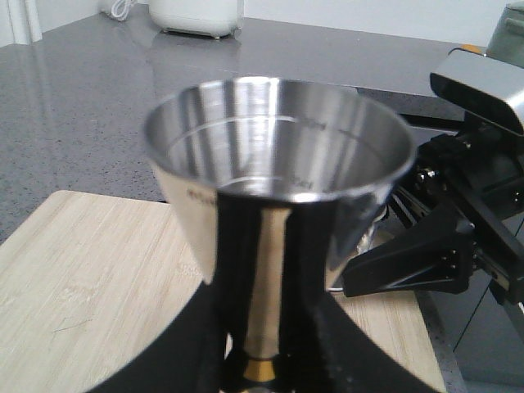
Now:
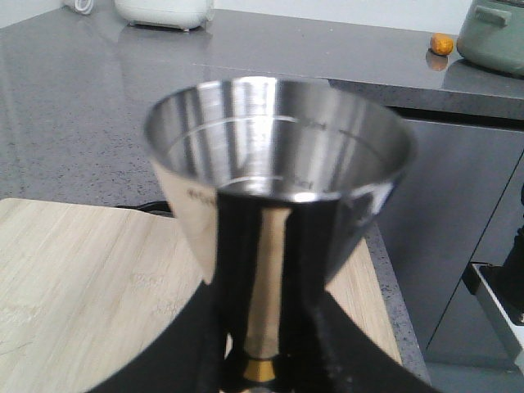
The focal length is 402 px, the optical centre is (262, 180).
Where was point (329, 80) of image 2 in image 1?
[357, 89]
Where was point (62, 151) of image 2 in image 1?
[106, 149]
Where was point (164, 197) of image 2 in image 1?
hidden
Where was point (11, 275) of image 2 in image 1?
[69, 259]
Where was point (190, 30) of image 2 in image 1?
[220, 38]
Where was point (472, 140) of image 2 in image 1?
hidden
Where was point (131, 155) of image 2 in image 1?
hidden
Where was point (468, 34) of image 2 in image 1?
[498, 46]
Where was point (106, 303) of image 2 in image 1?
[156, 288]
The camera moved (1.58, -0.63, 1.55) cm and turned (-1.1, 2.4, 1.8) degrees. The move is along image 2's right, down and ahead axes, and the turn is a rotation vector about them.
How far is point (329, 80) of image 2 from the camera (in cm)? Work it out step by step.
Same point in image 1: (357, 89)
Lens distortion: small
Corrected for the turn = (357, 89) rotated by (1.1, -2.4, -1.8) degrees = (337, 79)
Shift in x = 337 - 329 = 8 px, too small to triangulate
Depth by eye ~ 73.2 cm
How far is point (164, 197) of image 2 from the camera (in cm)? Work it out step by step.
Same point in image 1: hidden, so can't triangulate
Depth by eye ~ 35.9 cm
